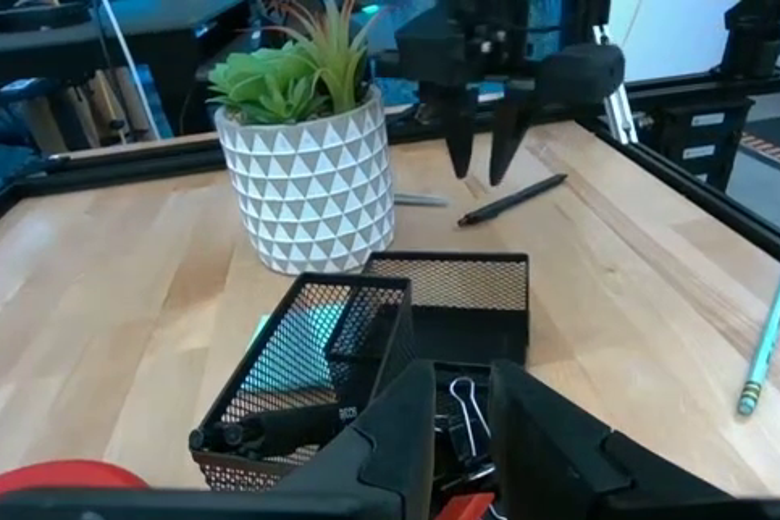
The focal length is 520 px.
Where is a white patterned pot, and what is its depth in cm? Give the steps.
Location: (309, 168)
Edges: (240, 195), (390, 175)
Size in pixels = sqrt((390 - 240)^2 + (195 - 175)^2) = 151 px
Real size ≈ 11.8 cm
Distance = focal length * real size / size in pixels = 520 * 11.8 / 151 = 40.6 cm
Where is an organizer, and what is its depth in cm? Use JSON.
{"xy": [331, 348], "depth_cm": 26.4}
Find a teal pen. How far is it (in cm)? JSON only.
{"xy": [772, 328], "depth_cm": 31.8}
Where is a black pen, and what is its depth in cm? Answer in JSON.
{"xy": [482, 215], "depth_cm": 47.7}
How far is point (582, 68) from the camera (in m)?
0.331
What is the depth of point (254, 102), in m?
0.376
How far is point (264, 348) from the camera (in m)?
0.205
